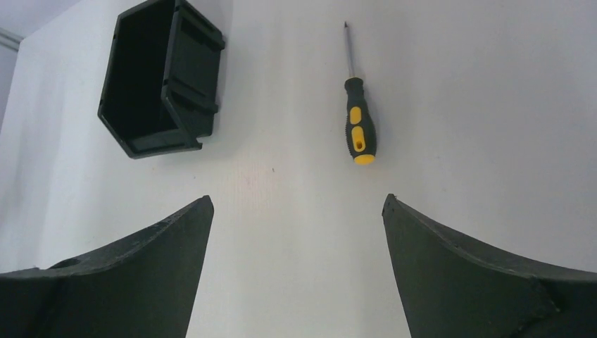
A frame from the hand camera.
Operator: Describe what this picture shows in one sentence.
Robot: A screwdriver and an open black plastic bin lie on a pale, flat surface, with two dark gripper fingers reaching in from the lower edge.
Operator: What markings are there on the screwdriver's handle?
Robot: The black handle has yellow patches and a yellow end.
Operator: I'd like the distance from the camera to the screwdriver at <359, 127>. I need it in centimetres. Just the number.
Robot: 24.9
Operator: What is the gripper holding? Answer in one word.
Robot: Nothing
